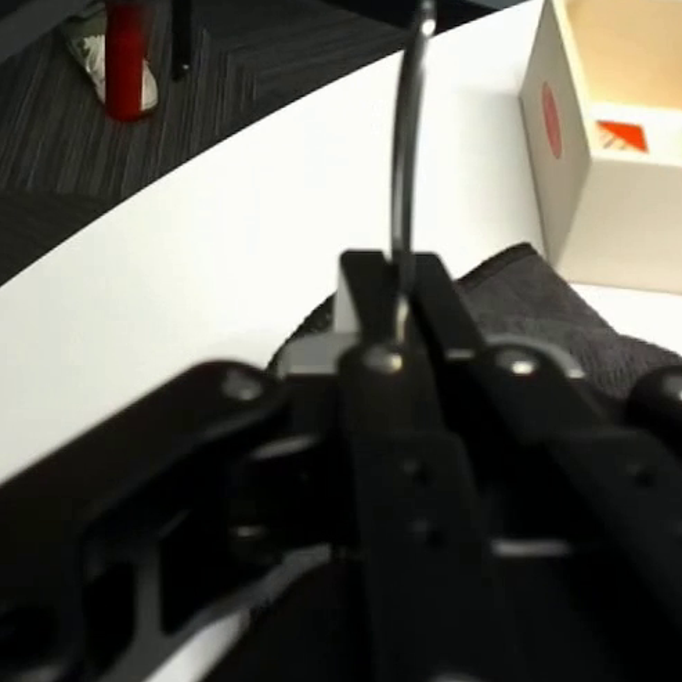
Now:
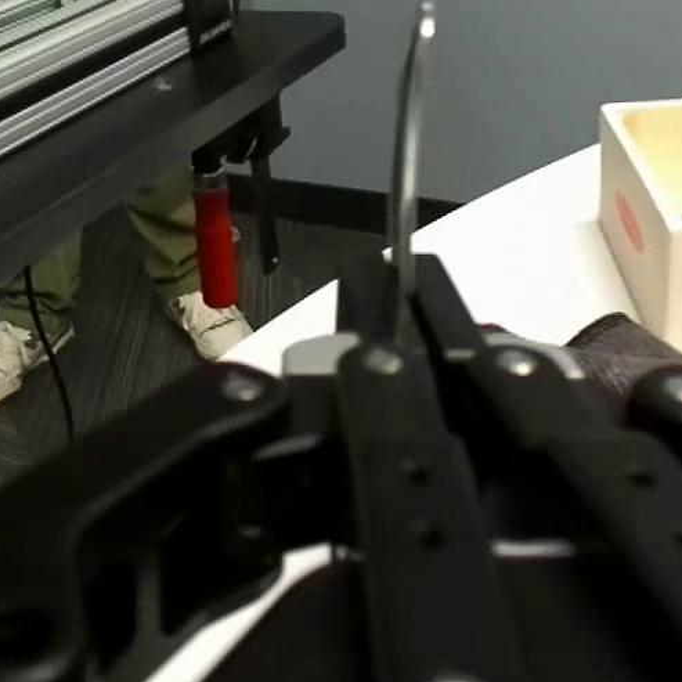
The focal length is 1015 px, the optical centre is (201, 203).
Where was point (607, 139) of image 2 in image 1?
[548, 19]
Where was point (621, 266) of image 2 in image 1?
[533, 157]
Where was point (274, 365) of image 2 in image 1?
[171, 228]
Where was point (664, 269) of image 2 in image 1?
[577, 188]
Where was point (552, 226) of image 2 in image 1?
[473, 97]
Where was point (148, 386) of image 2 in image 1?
[45, 132]
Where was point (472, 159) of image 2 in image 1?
out of view
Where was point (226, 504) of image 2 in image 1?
on the gripper
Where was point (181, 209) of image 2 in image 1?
out of view
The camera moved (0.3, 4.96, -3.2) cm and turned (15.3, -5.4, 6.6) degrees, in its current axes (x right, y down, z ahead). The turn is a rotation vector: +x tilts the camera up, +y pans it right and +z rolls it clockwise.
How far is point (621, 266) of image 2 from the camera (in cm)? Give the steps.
In image 1: (533, 157)
Lens distortion: small
Corrected for the turn = (533, 157) rotated by (-15.3, 5.4, -6.6) degrees = (659, 388)
Parallax in y = 388 − 266 = 122 px
Pixels from centre = 388 − 203 = 185 px
Depth = (focal length × move down − pixels from centre × move ahead) ÷ parallax = (1015 × 4.96 − 185 × (-3.2)) ÷ 122 = (5034.4 − (-592)) ÷ 122 = 5626.4 ÷ 122 = 46.1 cm
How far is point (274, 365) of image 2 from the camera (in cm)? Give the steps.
In image 1: (171, 228)
Lens distortion: small
Corrected for the turn = (171, 228) rotated by (-15.3, 5.4, -6.6) degrees = (287, 505)
Parallax in y = 505 − 365 = 140 px
Pixels from centre = 505 − 203 = 302 px
Depth = (focal length × move down − pixels from centre × move ahead) ÷ parallax = (1015 × 4.96 − 302 × (-3.2)) ÷ 140 = (5034.4 − (-966.4)) ÷ 140 = 6000.8 ÷ 140 = 42.9 cm
